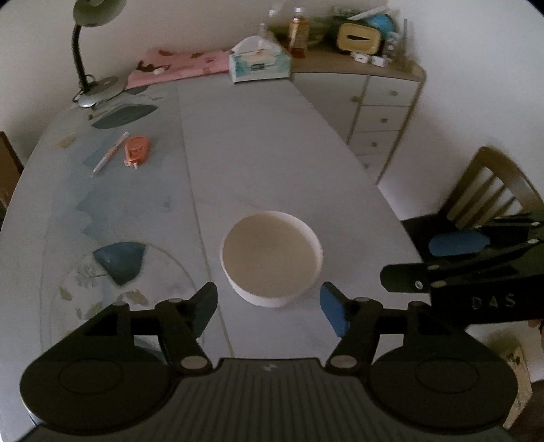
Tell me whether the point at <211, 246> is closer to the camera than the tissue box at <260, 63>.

yes

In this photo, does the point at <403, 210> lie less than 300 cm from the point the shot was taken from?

yes

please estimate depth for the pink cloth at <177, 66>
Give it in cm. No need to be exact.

about 70 cm

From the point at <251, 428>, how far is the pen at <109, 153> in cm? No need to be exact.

about 56 cm

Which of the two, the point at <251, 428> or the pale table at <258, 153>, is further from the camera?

the pale table at <258, 153>

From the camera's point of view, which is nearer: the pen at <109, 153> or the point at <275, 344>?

the point at <275, 344>

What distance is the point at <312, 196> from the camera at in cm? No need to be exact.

about 41 cm

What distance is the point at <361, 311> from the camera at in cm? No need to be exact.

about 9 cm

